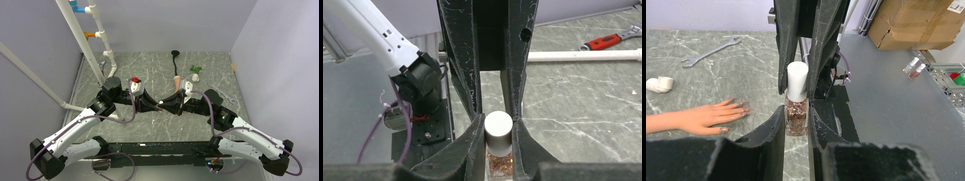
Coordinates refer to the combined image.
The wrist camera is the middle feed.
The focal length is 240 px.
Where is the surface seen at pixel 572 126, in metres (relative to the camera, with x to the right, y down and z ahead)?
(0.196, 0.079, 0.510)

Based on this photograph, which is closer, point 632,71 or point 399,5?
point 632,71

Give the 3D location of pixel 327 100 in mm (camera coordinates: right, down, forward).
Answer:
(-393, 25, 658)

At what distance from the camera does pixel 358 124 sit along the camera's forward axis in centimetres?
59.0

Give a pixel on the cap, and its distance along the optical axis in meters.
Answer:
(499, 129), 0.128 meters

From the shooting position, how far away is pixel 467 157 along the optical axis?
8.4 cm

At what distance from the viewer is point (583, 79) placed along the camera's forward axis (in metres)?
0.594

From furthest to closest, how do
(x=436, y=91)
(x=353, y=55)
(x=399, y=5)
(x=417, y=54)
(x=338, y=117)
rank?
(x=353, y=55) → (x=399, y=5) → (x=338, y=117) → (x=436, y=91) → (x=417, y=54)

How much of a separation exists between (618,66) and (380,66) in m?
0.656

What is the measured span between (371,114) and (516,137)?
0.572 meters

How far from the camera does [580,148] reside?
475 millimetres

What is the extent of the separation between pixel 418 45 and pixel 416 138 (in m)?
0.342

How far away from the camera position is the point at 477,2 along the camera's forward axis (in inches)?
6.33

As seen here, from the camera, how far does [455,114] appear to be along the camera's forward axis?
57.7 centimetres

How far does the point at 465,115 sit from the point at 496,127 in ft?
1.459

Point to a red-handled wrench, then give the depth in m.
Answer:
[611,40], 0.655 m

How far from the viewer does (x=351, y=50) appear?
0.773 m

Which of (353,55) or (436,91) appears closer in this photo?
(436,91)

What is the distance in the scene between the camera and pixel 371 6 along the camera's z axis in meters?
0.434
